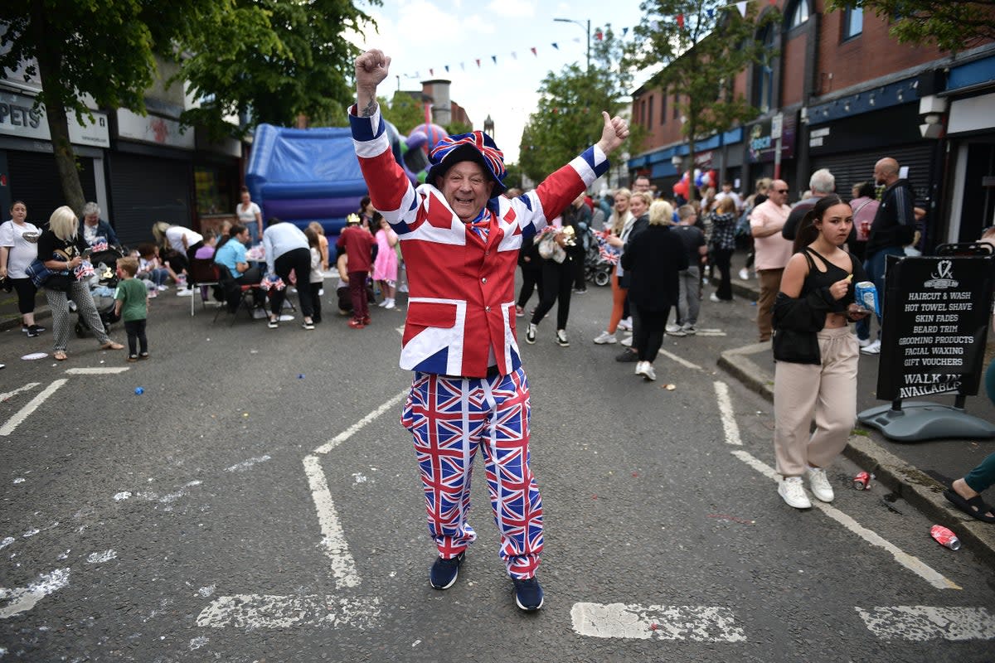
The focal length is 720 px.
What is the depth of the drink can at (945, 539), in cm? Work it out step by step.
Edges: (930, 527), (959, 547)
Physical size ≈ 19.1 cm
Size in the image = √((959 − 930)² + (547 − 527)²) = 35 px
Depth = focal length × physical size / size in the image = 720 × 19.1 / 35 = 392.9 cm
